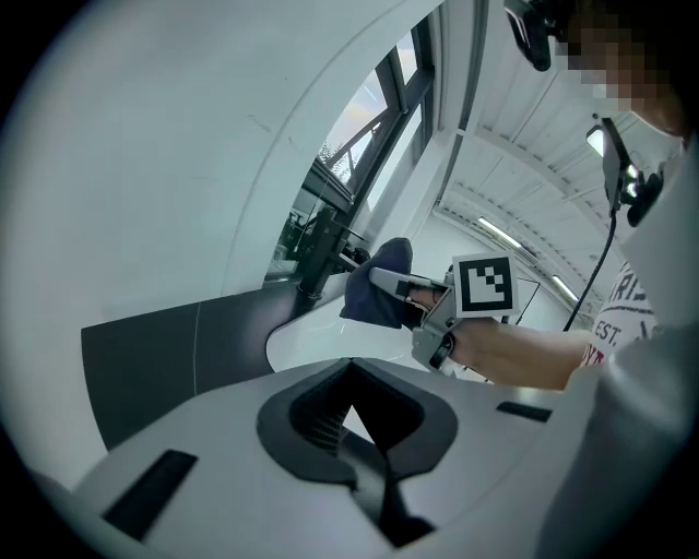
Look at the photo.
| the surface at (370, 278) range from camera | 25.5 cm. |
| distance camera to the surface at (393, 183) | 174.1 cm. |
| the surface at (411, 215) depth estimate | 175.3 cm. |
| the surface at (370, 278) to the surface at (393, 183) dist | 191.8 cm. |
